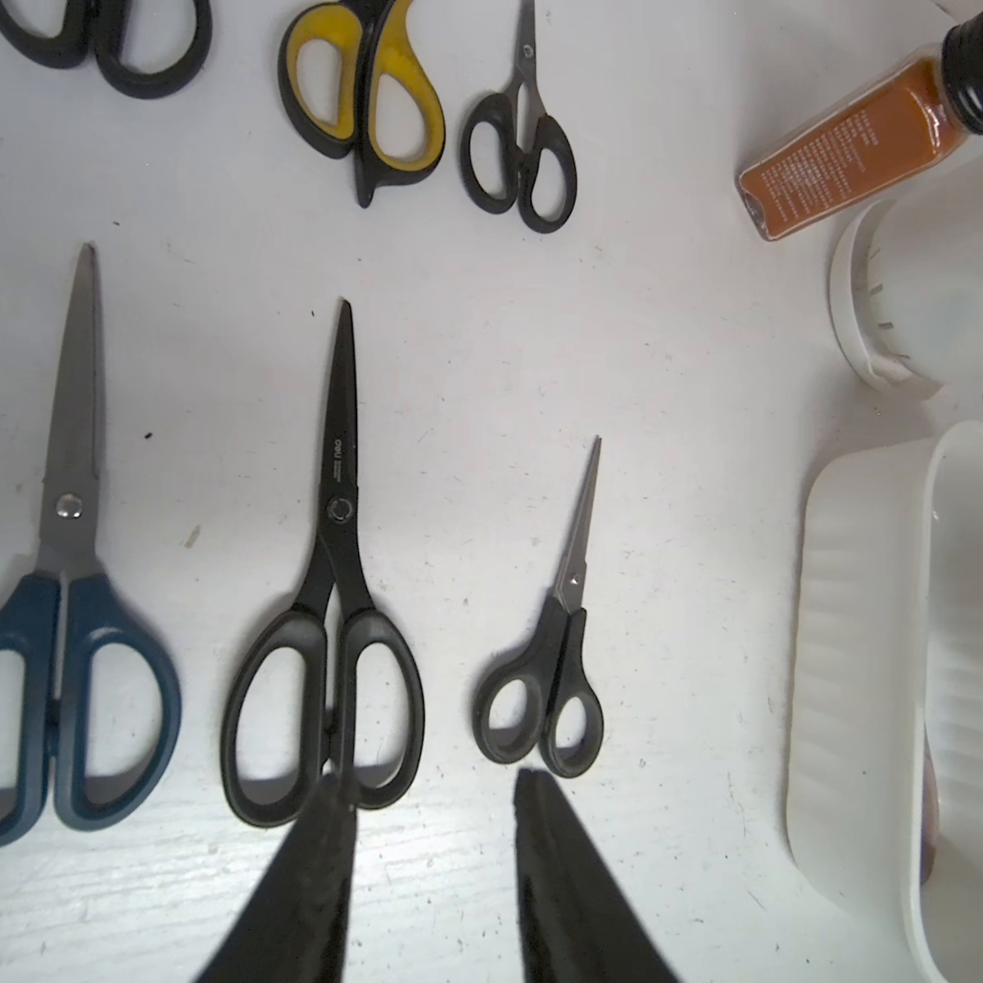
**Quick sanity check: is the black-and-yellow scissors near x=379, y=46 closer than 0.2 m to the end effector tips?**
no

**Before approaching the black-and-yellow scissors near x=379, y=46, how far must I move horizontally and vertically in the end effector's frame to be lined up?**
left 0.023 m; up 0.133 m

